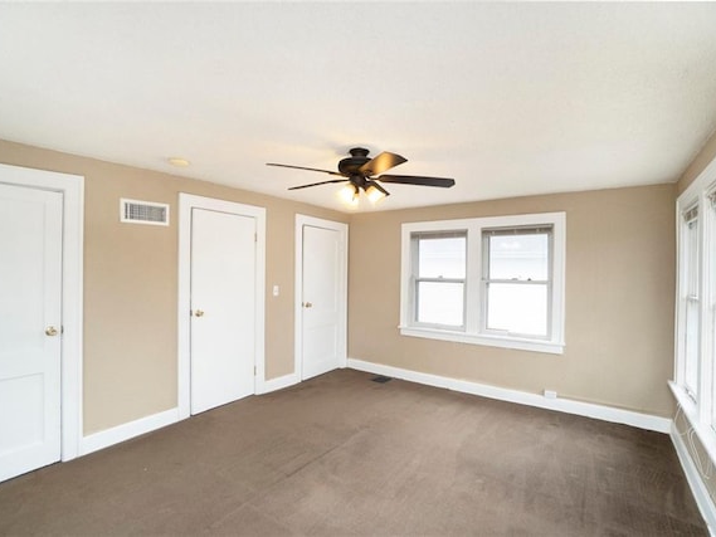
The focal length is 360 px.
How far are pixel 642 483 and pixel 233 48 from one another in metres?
3.59

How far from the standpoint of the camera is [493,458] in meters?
2.83

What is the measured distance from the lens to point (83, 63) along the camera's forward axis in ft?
5.20

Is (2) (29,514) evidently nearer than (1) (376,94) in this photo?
No

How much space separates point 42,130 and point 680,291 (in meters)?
4.99

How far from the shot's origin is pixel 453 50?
1412 mm

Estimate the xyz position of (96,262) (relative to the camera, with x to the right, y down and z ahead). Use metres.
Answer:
(-2.10, -0.05, 2.94)

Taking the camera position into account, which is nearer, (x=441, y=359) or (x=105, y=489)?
(x=105, y=489)

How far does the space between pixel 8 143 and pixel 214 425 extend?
270 centimetres

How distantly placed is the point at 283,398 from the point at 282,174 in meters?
2.47

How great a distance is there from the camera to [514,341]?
4067 millimetres

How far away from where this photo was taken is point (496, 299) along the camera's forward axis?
4.30 meters

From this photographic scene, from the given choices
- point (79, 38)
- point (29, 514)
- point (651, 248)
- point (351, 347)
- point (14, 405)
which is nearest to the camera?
point (79, 38)

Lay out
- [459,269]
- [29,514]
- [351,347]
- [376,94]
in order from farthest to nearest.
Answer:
1. [351,347]
2. [459,269]
3. [29,514]
4. [376,94]

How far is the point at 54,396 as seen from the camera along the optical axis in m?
2.78

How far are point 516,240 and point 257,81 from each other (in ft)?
11.3

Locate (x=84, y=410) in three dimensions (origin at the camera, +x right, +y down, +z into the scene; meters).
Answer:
(-2.16, 1.13, 2.90)

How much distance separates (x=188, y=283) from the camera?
3.54 meters

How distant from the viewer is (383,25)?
128 cm

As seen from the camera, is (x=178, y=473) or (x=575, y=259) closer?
(x=178, y=473)

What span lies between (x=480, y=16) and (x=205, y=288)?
3328 millimetres

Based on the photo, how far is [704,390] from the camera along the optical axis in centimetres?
228

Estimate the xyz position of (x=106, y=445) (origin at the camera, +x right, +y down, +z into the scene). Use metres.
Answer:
(-2.05, 1.45, 2.99)
